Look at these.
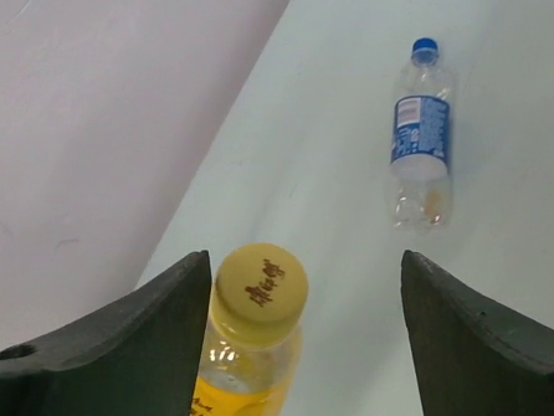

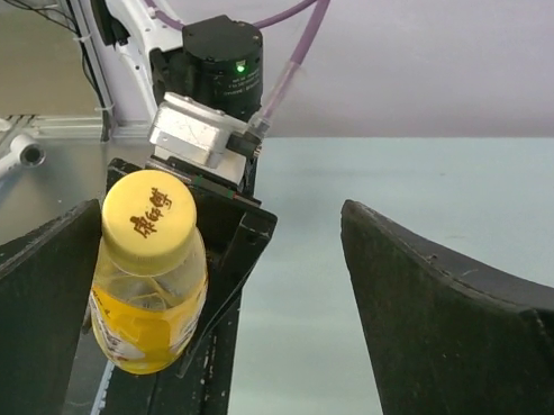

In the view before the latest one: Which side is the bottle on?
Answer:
right
